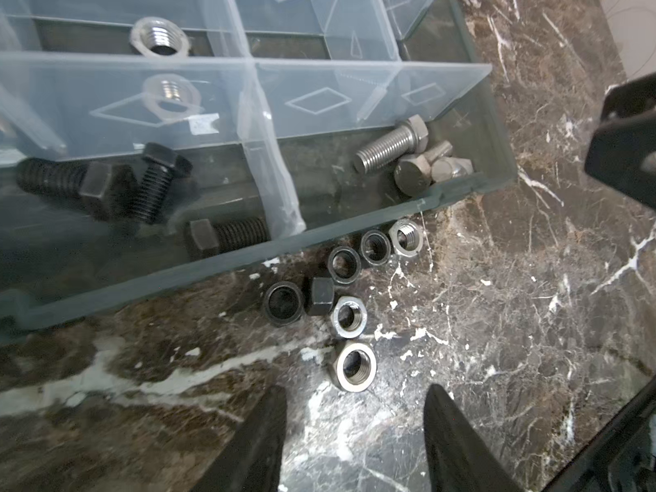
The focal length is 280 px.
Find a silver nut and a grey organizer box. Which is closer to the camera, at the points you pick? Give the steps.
Silver nut: pixel (353, 366), depth ~ 15.7 cm
Grey organizer box: pixel (55, 267), depth ~ 11.3 cm
Compare the depths: 11.3 < 15.7
Closer: grey organizer box
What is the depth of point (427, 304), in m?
0.186
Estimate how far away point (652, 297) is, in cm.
31.7
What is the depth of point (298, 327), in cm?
14.9
